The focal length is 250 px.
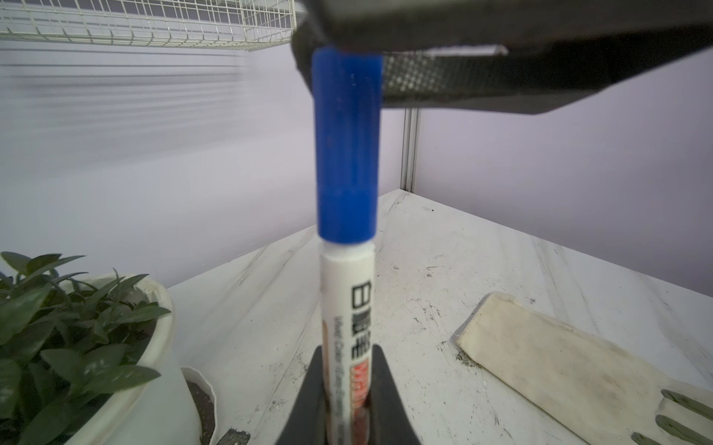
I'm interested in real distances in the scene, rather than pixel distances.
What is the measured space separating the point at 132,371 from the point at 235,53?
0.420 m

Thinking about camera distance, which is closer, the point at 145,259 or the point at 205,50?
the point at 205,50

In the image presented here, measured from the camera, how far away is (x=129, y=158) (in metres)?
0.348

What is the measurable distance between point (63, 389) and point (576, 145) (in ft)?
2.272

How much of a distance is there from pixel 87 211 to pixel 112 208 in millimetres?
25

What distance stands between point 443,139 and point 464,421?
1.918 ft

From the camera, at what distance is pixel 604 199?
46.0 centimetres

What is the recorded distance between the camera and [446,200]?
0.713 meters

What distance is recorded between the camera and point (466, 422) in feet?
0.785

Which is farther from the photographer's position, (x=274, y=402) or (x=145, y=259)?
(x=145, y=259)

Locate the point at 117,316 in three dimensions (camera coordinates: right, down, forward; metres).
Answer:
(-0.145, 0.057, 0.157)

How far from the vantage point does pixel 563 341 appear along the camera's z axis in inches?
11.61

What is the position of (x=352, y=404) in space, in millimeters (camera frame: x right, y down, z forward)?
(1, 42, 61)

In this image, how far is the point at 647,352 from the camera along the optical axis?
0.963ft

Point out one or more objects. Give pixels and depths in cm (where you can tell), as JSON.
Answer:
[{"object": "white pen", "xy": [348, 305], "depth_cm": 5.4}, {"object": "blue pen cap", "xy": [346, 147]}]

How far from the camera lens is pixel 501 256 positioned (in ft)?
1.492

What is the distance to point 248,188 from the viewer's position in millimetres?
471

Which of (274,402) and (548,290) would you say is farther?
(548,290)
